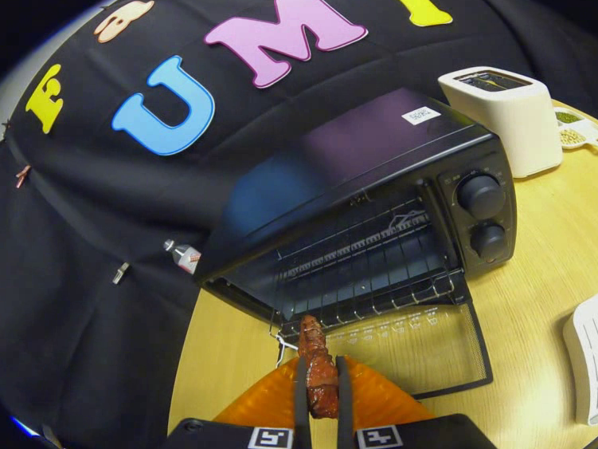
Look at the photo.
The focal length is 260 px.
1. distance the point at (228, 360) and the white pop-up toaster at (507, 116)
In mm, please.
about 614 millimetres
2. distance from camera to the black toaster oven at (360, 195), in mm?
about 175 millimetres
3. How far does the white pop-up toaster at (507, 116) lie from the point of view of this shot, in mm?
about 208 millimetres
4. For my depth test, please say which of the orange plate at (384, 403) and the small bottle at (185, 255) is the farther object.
the small bottle
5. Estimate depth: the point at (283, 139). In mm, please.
about 674 millimetres
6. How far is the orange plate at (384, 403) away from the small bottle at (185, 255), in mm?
about 569 millimetres
